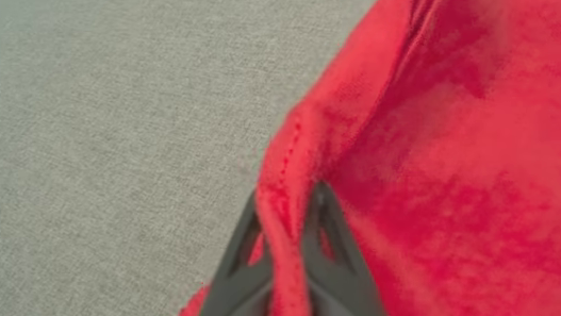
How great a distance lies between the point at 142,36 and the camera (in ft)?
1.11

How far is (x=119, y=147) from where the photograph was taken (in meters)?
0.28

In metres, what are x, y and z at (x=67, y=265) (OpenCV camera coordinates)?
(-0.101, 0.051, 0.247)

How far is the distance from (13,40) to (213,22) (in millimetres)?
193

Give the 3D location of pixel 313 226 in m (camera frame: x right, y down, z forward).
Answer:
(0.006, 0.012, 0.091)

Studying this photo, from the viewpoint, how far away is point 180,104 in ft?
0.93

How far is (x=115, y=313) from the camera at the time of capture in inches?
8.72

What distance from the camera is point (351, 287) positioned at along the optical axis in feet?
0.25

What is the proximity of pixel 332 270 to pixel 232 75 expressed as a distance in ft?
0.70

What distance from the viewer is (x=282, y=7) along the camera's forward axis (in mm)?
306

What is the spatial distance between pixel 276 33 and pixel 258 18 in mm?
23

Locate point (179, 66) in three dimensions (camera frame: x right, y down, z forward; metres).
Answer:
(-0.059, -0.053, 0.304)

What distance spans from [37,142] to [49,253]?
3.37 inches

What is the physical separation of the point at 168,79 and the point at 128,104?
2.8 centimetres

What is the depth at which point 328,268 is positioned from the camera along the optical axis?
82mm

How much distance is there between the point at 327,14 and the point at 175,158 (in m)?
0.12

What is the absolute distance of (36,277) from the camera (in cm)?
25.0

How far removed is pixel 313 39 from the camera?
0.912 feet
